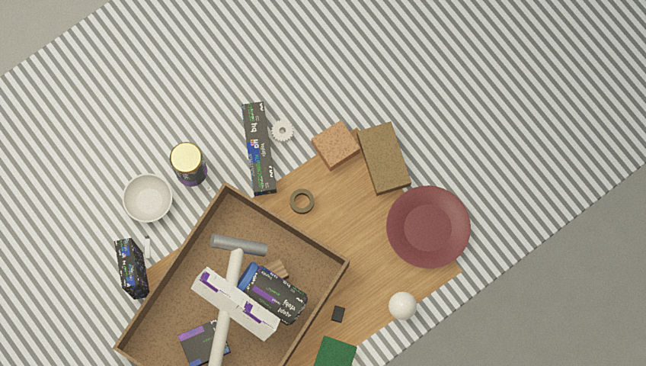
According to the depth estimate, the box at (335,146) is 2.6 m from the camera.
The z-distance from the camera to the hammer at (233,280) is 2.4 m.
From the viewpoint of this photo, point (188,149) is 2.5 m away.
